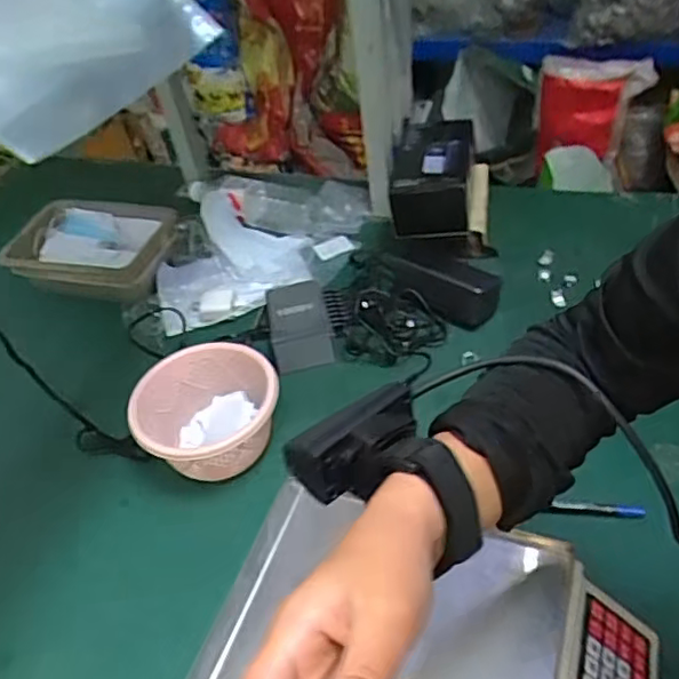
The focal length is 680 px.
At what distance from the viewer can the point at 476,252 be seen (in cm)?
91.9

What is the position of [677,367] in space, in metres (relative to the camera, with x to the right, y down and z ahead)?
(0.168, 0.014, 0.339)

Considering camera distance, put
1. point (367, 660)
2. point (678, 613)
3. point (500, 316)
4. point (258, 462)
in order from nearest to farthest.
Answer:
1. point (367, 660)
2. point (678, 613)
3. point (258, 462)
4. point (500, 316)

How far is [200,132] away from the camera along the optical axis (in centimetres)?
259.8

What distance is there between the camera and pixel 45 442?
0.77 metres

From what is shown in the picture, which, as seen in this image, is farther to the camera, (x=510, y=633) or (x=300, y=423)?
(x=300, y=423)

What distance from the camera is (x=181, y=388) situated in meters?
0.74

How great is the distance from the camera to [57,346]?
2.951 ft

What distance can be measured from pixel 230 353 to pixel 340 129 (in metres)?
1.79

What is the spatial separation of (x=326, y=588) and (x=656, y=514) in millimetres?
469

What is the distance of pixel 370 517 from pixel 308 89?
7.825 ft

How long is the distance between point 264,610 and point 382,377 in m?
0.35

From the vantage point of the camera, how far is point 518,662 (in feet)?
1.51

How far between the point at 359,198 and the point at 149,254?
0.34m

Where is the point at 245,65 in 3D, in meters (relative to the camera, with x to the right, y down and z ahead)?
(-0.342, -0.994, 2.478)

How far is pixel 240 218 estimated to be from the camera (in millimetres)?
1022

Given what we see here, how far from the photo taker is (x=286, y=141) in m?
2.36

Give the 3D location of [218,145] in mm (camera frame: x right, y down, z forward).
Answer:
(-477, -767, 2702)

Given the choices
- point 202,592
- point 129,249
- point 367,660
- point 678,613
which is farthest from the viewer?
point 129,249

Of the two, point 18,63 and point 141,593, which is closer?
point 18,63

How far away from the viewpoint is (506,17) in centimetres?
207.2

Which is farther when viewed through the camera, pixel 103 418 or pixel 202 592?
pixel 103 418

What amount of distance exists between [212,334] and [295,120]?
5.315 feet
